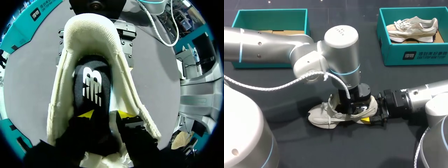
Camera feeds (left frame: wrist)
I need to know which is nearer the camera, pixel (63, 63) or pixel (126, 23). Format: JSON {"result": "pixel (63, 63)"}
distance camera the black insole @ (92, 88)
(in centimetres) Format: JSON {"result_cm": 10.5}
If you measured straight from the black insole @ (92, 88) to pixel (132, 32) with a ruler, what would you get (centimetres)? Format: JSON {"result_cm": 10.7}
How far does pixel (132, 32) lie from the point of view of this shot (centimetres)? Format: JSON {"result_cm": 9.2}
